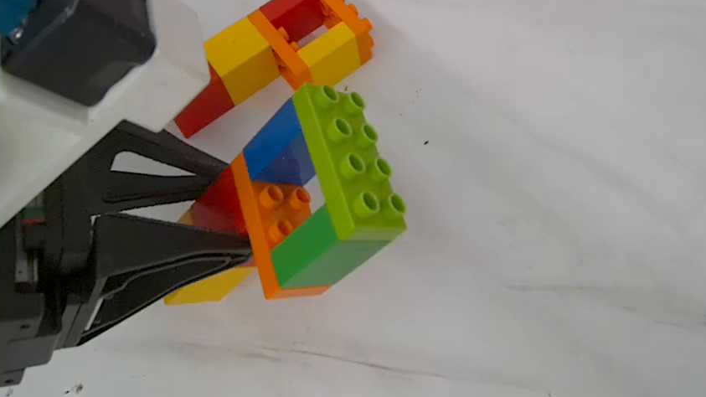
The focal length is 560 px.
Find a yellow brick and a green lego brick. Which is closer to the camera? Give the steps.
Yellow brick: at (238, 51), depth ≈ 37.0 cm
Green lego brick: at (338, 135), depth ≈ 21.6 cm
Depths: 21.6 < 37.0
Closer: green lego brick
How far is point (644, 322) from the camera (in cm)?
30.6
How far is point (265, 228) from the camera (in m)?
0.23
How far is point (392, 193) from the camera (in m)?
0.22
